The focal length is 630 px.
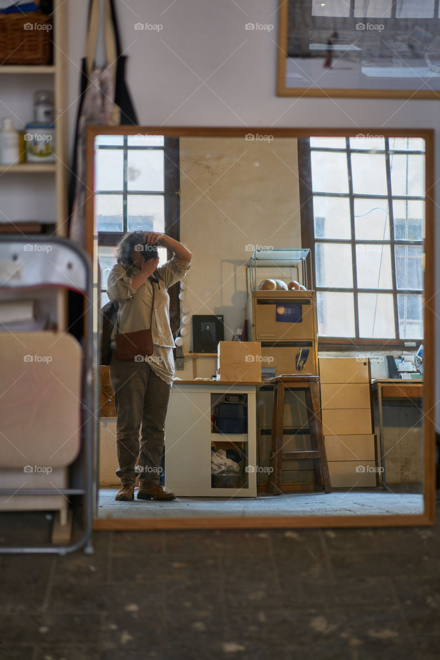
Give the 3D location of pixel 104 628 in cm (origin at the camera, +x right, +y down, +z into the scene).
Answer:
(-36, 92, 196)

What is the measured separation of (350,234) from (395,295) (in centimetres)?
57

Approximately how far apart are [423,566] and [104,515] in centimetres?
126

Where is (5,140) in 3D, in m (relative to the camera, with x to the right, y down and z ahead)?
(-0.81, -0.71, 2.38)

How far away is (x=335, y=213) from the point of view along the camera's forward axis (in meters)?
4.62

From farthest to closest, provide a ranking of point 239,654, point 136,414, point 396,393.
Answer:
point 396,393
point 136,414
point 239,654

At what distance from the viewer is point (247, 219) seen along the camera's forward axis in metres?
4.64

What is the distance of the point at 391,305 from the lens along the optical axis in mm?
4353

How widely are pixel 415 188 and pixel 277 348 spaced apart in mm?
1342

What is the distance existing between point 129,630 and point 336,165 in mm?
3523

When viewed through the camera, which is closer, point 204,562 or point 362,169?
point 204,562

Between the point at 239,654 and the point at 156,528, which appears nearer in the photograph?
the point at 239,654

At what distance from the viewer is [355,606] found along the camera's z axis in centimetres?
205

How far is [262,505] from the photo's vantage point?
319cm

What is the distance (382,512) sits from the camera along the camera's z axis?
8.88 feet

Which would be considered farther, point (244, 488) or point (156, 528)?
point (244, 488)

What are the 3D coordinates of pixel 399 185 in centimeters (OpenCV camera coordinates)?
(120, -96, 422)

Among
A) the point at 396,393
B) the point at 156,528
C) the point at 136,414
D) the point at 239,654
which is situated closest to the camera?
the point at 239,654

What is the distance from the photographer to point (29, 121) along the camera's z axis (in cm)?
248

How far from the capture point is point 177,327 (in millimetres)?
4437

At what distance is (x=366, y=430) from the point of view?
4209 mm

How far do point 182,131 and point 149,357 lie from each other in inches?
53.4

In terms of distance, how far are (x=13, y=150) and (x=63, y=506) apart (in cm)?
134
